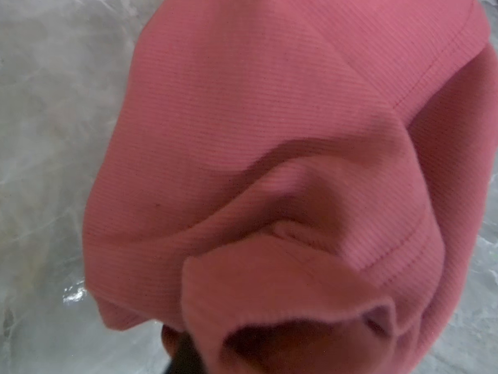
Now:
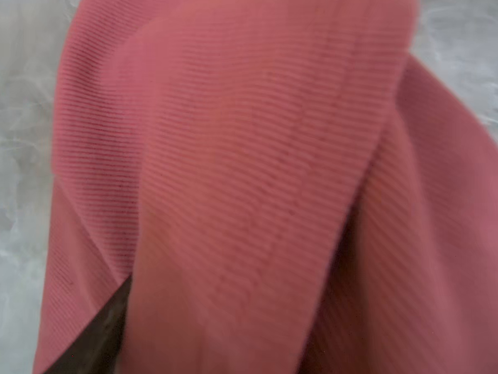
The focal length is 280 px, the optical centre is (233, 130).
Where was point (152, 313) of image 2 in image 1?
moved
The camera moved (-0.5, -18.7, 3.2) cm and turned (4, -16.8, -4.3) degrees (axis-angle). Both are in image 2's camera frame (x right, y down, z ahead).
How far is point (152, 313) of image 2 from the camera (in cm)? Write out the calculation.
Match in image 1: it moved, so can't triangulate
Estimated depth ~ 7.1 cm
